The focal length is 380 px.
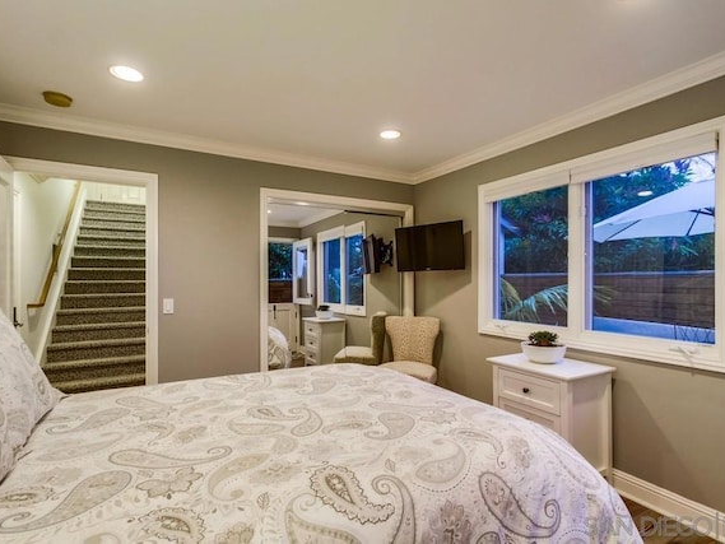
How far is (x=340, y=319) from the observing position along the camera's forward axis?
4856 millimetres

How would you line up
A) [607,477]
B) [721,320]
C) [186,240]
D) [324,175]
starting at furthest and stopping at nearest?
1. [324,175]
2. [186,240]
3. [607,477]
4. [721,320]

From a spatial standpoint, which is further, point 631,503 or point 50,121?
point 50,121

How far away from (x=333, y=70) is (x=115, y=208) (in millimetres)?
5480

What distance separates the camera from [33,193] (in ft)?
12.4

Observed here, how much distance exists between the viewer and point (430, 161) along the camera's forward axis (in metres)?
3.63

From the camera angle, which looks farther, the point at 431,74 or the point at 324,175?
the point at 324,175

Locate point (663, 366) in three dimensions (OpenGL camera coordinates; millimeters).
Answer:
(1737, -545, -2147)

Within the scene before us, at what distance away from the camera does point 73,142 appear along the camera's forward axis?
8.96ft

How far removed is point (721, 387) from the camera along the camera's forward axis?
6.29 ft

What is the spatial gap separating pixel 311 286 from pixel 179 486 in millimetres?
4476

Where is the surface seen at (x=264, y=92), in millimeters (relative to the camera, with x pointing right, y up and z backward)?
(-589, 1081, -2299)

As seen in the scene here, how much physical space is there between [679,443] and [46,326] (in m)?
5.28

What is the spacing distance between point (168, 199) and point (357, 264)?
2296mm

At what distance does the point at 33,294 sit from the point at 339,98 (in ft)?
11.8

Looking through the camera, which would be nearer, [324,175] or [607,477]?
[607,477]

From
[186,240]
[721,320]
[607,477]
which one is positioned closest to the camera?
[721,320]

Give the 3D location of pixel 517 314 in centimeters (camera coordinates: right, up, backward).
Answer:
(130, -35, -315)

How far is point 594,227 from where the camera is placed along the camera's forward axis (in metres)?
2.60

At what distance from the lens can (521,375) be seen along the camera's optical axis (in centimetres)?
247

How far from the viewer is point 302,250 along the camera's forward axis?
5555 mm

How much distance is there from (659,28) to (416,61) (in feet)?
3.59

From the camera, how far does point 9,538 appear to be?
0.77 metres
